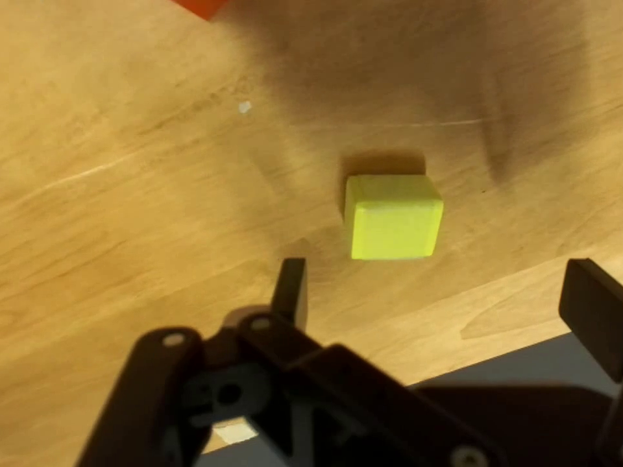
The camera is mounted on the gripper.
**Question:** How much distance separates the camera from pixel (x=488, y=113)? Round it.
**Answer:** about 18 cm

**Question:** Note to self: check how much farther pixel (x=409, y=379) is from the camera than the pale yellow cube at (x=396, y=227). Round it.
**Answer:** about 12 cm

**Question:** need distance the pale yellow cube at (x=396, y=227) to pixel (x=488, y=113)
Round it.
**Answer:** about 6 cm

